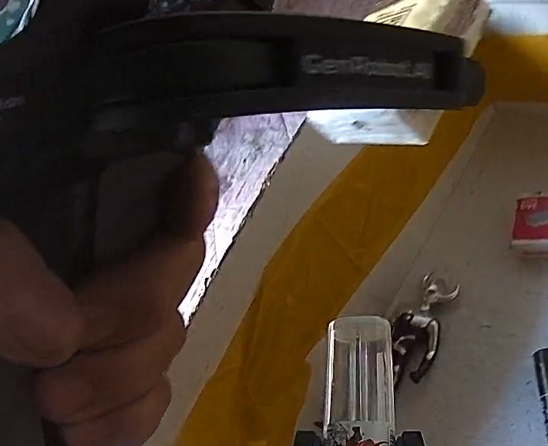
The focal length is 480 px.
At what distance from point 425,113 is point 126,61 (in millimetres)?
107

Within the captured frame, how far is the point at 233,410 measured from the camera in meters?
0.243

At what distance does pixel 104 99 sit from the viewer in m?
0.081

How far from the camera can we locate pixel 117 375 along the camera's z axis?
0.394 feet

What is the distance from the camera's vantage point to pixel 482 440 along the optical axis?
205mm

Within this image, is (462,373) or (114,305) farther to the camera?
(462,373)

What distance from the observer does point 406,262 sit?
29.3 cm

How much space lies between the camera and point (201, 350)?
0.743ft

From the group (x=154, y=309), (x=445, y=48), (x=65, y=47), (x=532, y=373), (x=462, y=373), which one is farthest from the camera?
(x=462, y=373)

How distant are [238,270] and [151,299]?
10.8cm

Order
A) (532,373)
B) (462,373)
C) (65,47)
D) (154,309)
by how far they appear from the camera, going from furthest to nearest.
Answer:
(462,373) → (532,373) → (154,309) → (65,47)

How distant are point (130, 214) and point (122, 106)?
4.8 cm

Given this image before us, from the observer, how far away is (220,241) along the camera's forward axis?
49.0 cm

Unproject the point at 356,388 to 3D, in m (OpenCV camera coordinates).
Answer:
(0.021, 0.043, 0.118)

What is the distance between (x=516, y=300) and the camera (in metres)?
0.233

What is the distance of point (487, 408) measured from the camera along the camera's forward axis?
0.212 meters

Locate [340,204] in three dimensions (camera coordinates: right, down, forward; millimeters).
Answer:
(36, -10, 257)

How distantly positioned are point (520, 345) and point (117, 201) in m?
0.207

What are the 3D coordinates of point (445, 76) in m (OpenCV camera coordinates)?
(0.039, -0.036, 0.104)

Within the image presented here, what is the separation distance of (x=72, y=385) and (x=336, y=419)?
0.232ft

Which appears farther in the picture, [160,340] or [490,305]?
[490,305]

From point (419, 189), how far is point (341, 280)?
0.256ft

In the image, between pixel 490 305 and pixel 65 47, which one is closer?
pixel 65 47
